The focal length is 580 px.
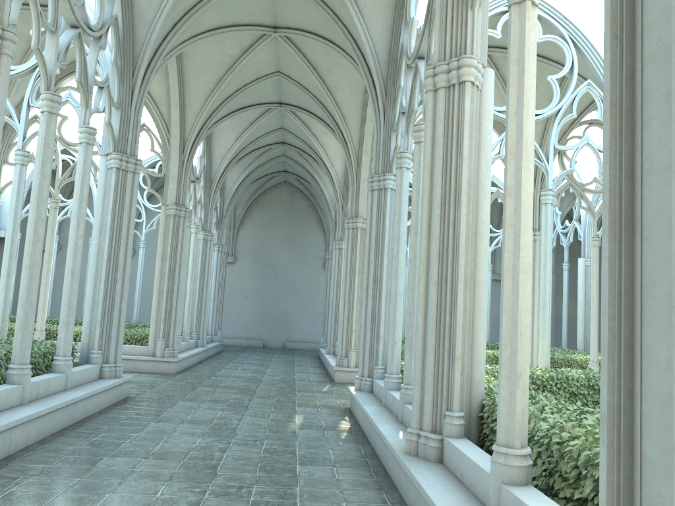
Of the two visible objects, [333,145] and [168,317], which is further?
[333,145]

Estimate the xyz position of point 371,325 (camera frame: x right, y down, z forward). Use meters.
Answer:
(0.58, 1.23, 9.92)

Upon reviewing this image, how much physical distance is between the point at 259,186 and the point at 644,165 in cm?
2495

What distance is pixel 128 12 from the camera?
31.8 feet

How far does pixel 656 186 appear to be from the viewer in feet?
6.52

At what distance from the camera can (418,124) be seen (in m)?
7.39

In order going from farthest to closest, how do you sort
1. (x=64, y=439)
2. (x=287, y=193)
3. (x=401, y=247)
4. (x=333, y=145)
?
(x=287, y=193) → (x=333, y=145) → (x=401, y=247) → (x=64, y=439)

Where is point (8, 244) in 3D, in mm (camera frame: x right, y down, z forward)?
(-5459, -148, 9711)

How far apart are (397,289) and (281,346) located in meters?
19.2

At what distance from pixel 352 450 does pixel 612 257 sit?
5.46 meters

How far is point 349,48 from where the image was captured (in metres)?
11.1

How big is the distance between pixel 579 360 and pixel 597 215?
3826 mm

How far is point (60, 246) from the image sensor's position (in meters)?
26.6

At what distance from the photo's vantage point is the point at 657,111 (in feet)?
6.59

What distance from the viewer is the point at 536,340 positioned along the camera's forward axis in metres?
14.6

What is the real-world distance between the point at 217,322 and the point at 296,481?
56.5ft

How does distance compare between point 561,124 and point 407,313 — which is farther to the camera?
point 561,124

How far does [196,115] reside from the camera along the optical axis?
47.2ft

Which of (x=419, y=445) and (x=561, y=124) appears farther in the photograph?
(x=561, y=124)

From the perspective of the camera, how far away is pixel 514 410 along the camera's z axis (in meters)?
3.75

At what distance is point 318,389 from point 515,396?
913 centimetres

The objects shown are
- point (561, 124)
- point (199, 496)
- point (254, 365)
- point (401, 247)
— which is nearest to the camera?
point (199, 496)

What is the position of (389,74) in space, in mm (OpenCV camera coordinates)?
(913, -3107, 10186)
